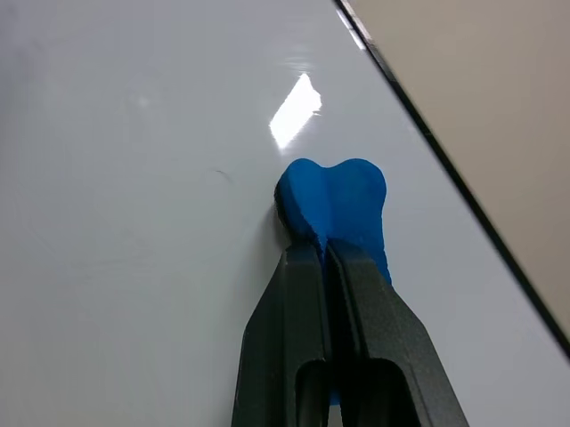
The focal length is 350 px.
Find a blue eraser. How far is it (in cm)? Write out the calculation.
Location: (335, 202)
Edge pixels: (285, 223), (381, 219)
Apparent size = √((381 − 285)² + (223 − 219)²) = 96 px
Real size ≈ 3.0 cm
Depth = focal length × real size / apparent size = 350 × 3.0 / 96 = 10.9 cm
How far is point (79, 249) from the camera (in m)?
0.114
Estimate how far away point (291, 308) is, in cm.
6.6
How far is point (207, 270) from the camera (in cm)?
11.4
